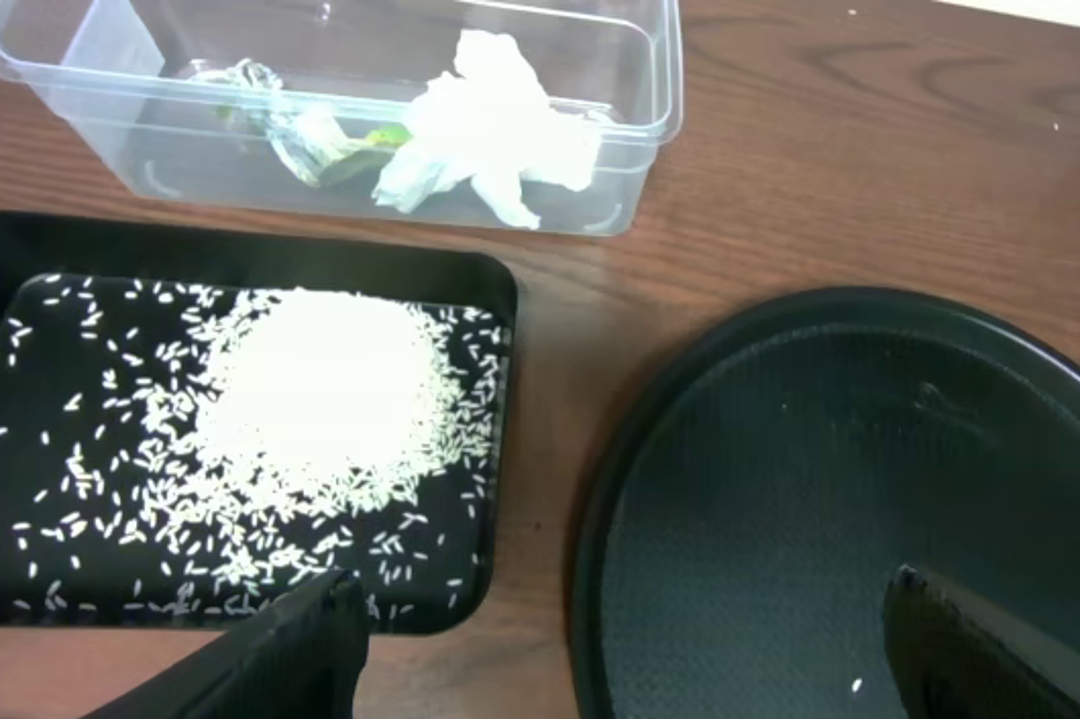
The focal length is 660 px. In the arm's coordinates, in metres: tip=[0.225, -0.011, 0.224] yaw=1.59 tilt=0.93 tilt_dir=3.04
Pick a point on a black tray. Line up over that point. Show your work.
Black tray: at (865, 436)
Spot straight below the gripper: (541, 669)
Offset right in the image ≈ 0.173 m
Offset up in the image ≈ 0.122 m
Image right, in the arm's axes = (cos(yaw), sin(yaw)) = (cos(1.59), sin(1.59)) = (-0.019, 1.000)
Image up, in the arm's axes = (-sin(yaw), cos(yaw)) = (-1.000, -0.019)
Move = offset right × image right + offset up × image up = 0.173 × (-0.019, 1.000) + 0.122 × (-1.000, -0.019) = (-0.125, 0.171) m
Goal = tip + move = (0.225, -0.011) + (-0.125, 0.171) = (0.100, 0.160) m
Distance to move = √((-0.125)² + 0.171²) = 0.212 m
Lined up already (within 0.02 m)? 0.212 ≥ 0.02, so no
